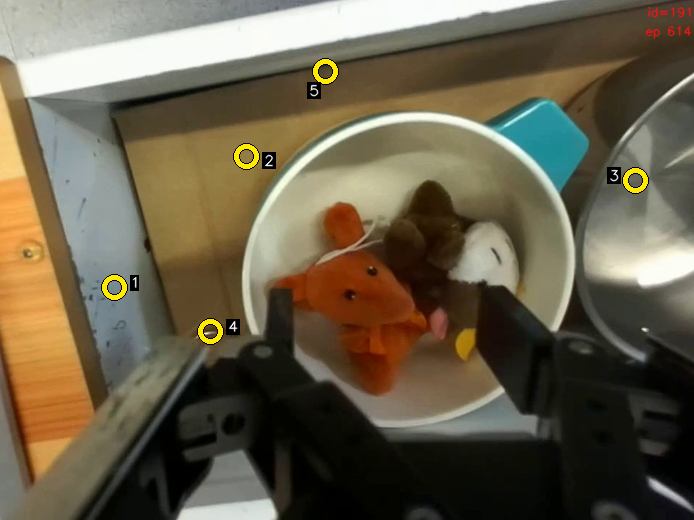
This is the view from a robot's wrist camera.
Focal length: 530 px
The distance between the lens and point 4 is twenty-seven centimetres.
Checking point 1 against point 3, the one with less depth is point 1.
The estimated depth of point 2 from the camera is twenty-four centimetres.
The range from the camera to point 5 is twenty-three centimetres.
